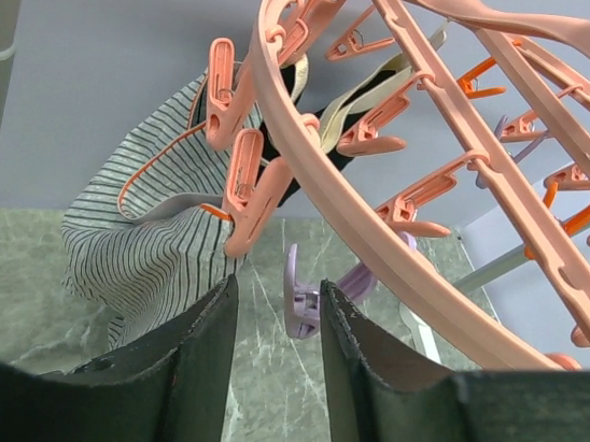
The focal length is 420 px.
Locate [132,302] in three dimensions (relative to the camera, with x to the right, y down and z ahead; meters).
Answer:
(-0.105, 0.053, 0.269)

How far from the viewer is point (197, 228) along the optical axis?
20.2 cm

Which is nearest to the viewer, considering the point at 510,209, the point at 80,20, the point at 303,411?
the point at 510,209

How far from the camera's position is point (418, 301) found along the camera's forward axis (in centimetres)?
13.0

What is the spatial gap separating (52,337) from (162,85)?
0.266 meters

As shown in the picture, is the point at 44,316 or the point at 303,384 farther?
the point at 303,384

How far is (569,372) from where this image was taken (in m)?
0.033

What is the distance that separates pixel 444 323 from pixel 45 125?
15.16 inches

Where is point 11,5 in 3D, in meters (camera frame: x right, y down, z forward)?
(-0.072, -0.055, 0.108)

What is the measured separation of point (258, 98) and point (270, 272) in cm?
45.1

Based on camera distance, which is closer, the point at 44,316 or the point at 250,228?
the point at 250,228

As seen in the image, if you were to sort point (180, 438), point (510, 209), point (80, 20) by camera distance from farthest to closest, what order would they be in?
point (80, 20) → point (510, 209) → point (180, 438)

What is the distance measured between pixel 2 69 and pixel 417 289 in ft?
0.449

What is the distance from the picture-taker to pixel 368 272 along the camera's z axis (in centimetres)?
14.6

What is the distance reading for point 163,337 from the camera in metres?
0.092

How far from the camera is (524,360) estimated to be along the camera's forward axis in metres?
0.118

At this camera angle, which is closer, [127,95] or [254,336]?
[127,95]

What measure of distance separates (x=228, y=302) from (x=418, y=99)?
0.484 metres

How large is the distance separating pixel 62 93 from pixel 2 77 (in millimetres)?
266

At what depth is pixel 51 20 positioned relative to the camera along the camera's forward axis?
30.2 centimetres

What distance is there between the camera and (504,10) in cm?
44.3

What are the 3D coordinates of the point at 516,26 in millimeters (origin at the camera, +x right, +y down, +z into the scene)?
(127, -111, 244)

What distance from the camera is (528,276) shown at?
0.887 m
